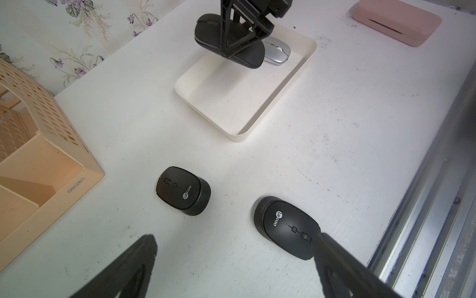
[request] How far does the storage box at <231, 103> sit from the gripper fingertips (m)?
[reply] Around 0.296m.
